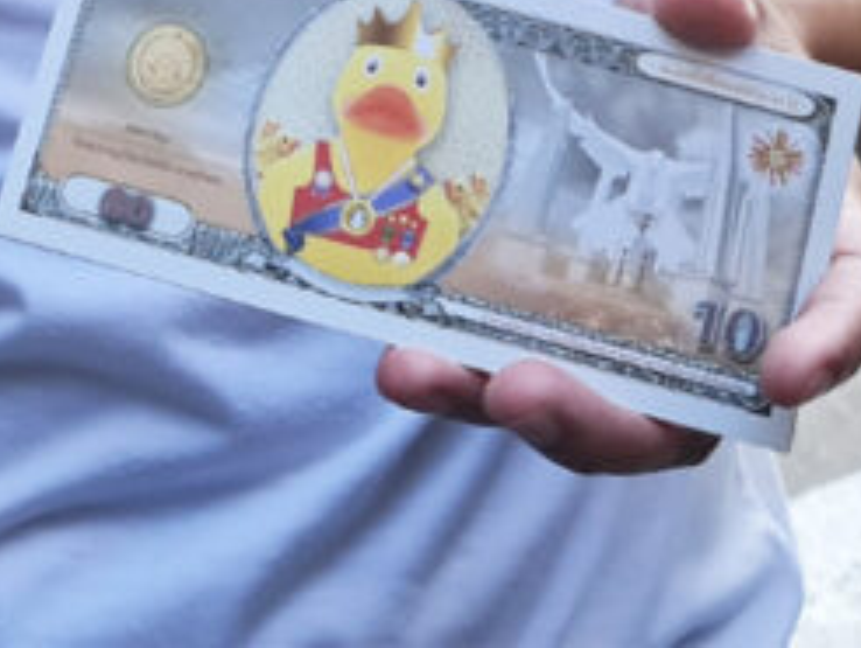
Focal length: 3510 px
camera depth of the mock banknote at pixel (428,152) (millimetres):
736
